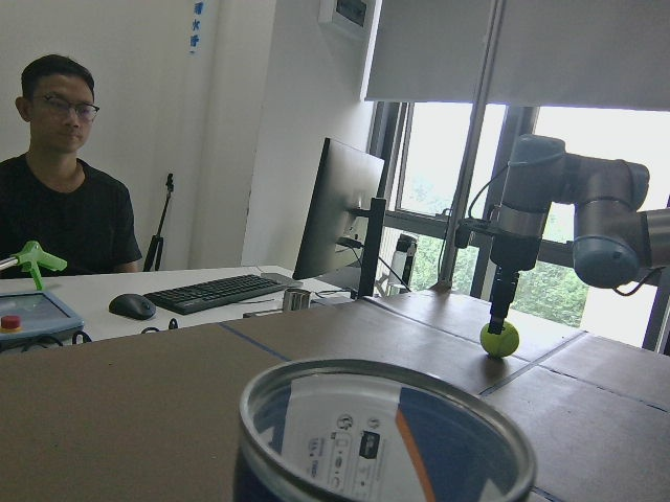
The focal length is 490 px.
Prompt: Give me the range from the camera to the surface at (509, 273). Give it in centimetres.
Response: roughly 76.6cm

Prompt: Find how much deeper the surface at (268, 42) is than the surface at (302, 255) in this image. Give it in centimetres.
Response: roughly 127.2cm

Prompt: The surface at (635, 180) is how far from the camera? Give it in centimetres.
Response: roughly 69.2cm

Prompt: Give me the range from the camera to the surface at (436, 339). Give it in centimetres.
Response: roughly 92.2cm

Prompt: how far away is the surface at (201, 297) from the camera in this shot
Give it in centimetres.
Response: roughly 123.5cm

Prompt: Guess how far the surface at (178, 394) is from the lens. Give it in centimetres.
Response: roughly 55.2cm

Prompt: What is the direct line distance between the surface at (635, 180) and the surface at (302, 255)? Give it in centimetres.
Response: roughly 63.7cm

